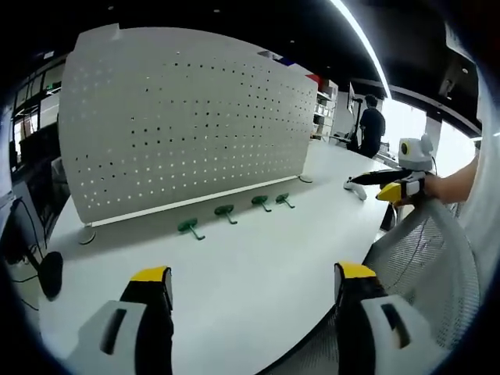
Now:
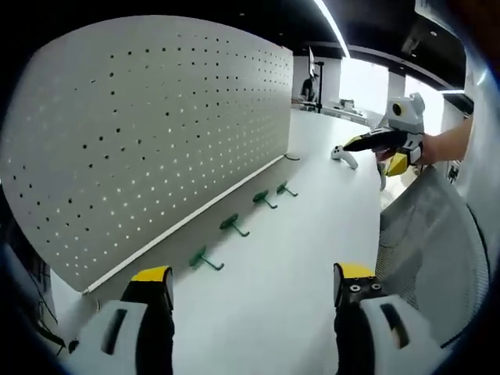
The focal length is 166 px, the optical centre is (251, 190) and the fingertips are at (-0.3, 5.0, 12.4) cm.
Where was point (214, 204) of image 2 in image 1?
[218, 197]
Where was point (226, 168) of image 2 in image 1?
[236, 170]
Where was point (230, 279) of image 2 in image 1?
[208, 251]
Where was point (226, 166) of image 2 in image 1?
[237, 168]
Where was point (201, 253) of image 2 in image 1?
[190, 223]
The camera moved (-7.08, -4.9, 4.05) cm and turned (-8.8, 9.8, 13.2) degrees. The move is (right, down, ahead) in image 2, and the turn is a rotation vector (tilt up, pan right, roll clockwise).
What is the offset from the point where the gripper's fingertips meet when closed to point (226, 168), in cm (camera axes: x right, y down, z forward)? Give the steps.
Match in image 1: (236, 170)
Lens distortion: small
Corrected for the turn = (236, 170) rotated by (8.8, -9.8, -13.2) degrees = (198, 150)
Parallax in x = 198 − 226 = -28 px
Pixels from centre = 198 − 251 = -53 px
Depth = (focal length × move right − pixels from centre × move ahead) / parallax = (166 × (-7.08) − (-53) × 4.05) / (-28) = (-1175.28 − (-214.65)) / (-28) = -960.63 / (-28) = 34.3 cm
Right of the camera ≈ -5.5 cm
Down from the camera ≈ -4.7 cm
Offset = (right, down, depth) − fingertips = (-5.5, -4.7, 34.3) − (-0.3, 5.0, 12.4) = (-5.2, -9.7, 21.9) cm
Would closing now pinch that exact spot? no
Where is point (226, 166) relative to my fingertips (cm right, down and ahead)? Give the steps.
Match in image 1: (237, 168)
Lens distortion: small
Corrected for the turn = (237, 168) rotated by (8.8, -9.8, -13.2) degrees = (199, 148)
Parallax in x = 199 − 226 = -27 px
Pixels from centre = 199 − 251 = -52 px
Depth = (focal length × move right − pixels from centre × move ahead) / parallax = (166 × (-7.08) − (-52) × 4.05) / (-27) = (-1175.28 − (-210.6)) / (-27) = -964.68 / (-27) = 35.7 cm
Right of the camera ≈ -5.5 cm
Down from the camera ≈ -5.4 cm
Offset = (right, down, depth) − fingertips = (-5.5, -5.4, 35.7) − (-0.3, 5.0, 12.4) = (-5.2, -10.4, 23.3) cm
Would closing now pinch that exact spot? no
